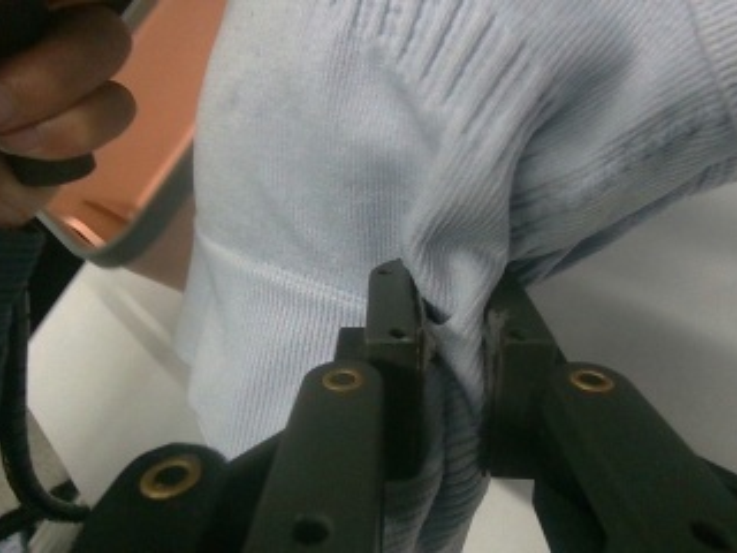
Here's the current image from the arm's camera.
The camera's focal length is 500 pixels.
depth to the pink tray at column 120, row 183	40.2 centimetres
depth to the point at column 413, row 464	8.1 centimetres
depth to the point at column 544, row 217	9.0 centimetres
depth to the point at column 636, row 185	9.0 centimetres
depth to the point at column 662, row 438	5.7 centimetres
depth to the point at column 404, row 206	9.6 centimetres
